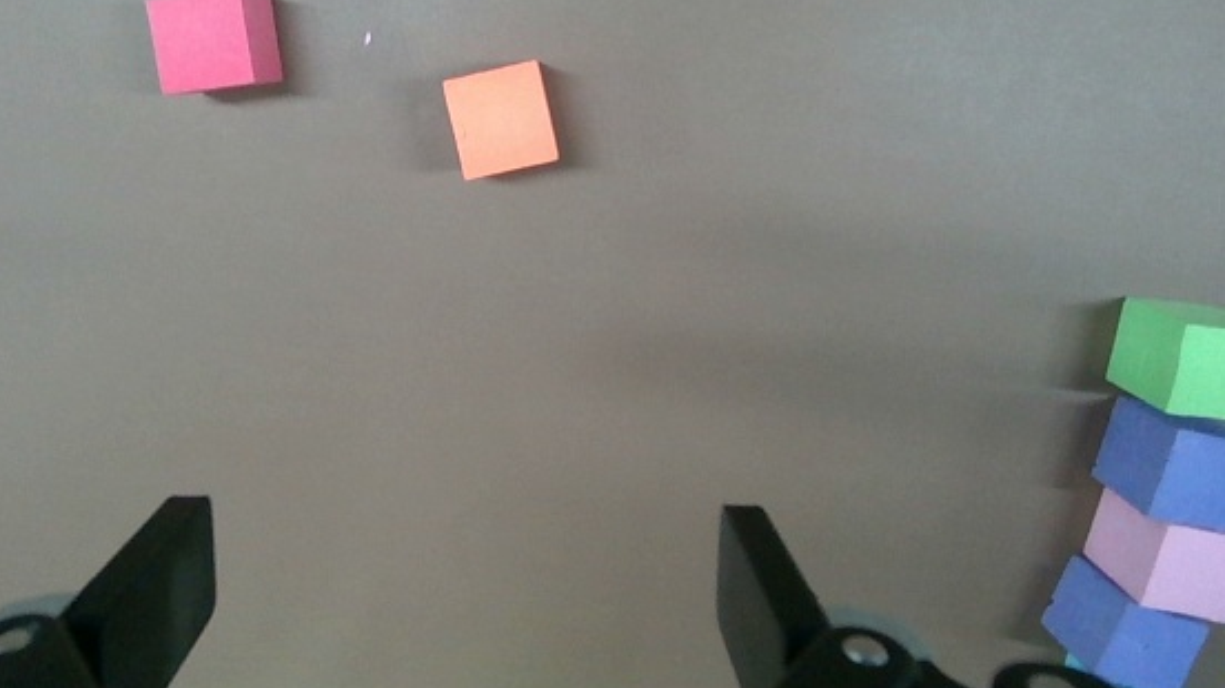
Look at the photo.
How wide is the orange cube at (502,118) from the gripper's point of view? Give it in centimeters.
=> 6.2 centimeters.
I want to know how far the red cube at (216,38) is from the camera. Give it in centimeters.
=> 51.8 centimeters.
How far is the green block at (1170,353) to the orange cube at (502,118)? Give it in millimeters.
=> 447 millimeters.
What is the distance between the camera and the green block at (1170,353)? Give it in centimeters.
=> 53.9 centimeters.
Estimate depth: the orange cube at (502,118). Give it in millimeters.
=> 520 millimeters.
